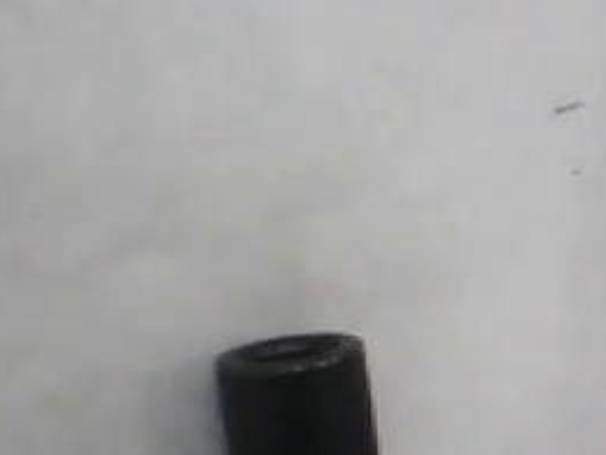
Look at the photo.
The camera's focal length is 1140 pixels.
1. I'm checking: the spot at pixel (94, 227) further than 200 millimetres from the camera?
No.
2. Depth estimate for the spot at pixel (474, 262), please.
It's 149 millimetres away.
3. Distance of the spot at pixel (50, 260) from the lens?
The camera is 136 millimetres from the spot at pixel (50, 260).
4. Depth of the spot at pixel (497, 106) from the viewer?
The depth is 149 millimetres.
5. Let me check the distance from the spot at pixel (215, 318) to the spot at pixel (94, 227).
Estimated: 18 millimetres.
6. depth of the spot at pixel (238, 323)
141 millimetres from the camera.
7. distance from the spot at pixel (50, 260) to the spot at pixel (497, 106)?
Estimated: 59 millimetres.
8. Judging from the image, how far is the spot at pixel (75, 311) from the spot at pixel (474, 262)?
Best guess: 50 millimetres.
